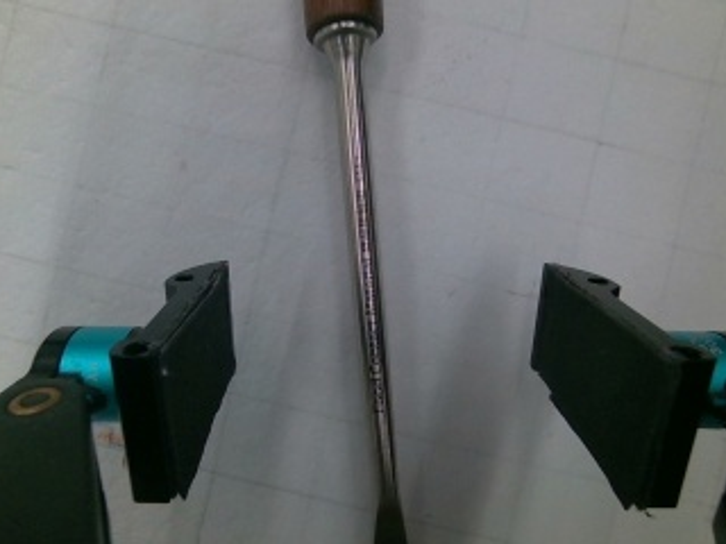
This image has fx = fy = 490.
**From where the camera stands, is the spot at (611, 350) or the thin steel shaft at pixel (366, 284) closer?
a. the thin steel shaft at pixel (366, 284)
b. the spot at (611, 350)**
b

**Now find how far the spot at (552, 103) is from the thin steel shaft at pixel (366, 284).
a. 6.3 centimetres
b. 3.6 centimetres
c. 2.0 centimetres
d. 11.3 centimetres**
a

**Can you estimate how far the spot at (275, 291) is from the spot at (153, 211)?
a. 1.7 centimetres
b. 3.5 centimetres**
b

**Distance of the spot at (200, 116) from the lens?
a. 11.6 centimetres
b. 33.8 centimetres
c. 19.8 centimetres**
a

**Is the camera more than 5 centimetres away from the spot at (153, 211)?
a. Yes
b. No**
a

**distance camera the spot at (275, 291)
a. 27.0 centimetres
b. 41.1 centimetres
c. 11.7 centimetres
d. 17.8 centimetres**
c

**Report the depth value at the spot at (382, 230).
a. 21.5 centimetres
b. 11.8 centimetres**
b

**What's the z-distance of the spot at (552, 103) from the camera?
a. 12.0 centimetres
b. 23.1 centimetres**
a

